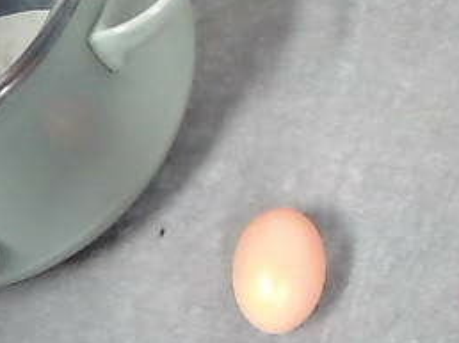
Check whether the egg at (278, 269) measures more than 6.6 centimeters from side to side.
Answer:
No
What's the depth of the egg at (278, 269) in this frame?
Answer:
It's 353 millimeters away.
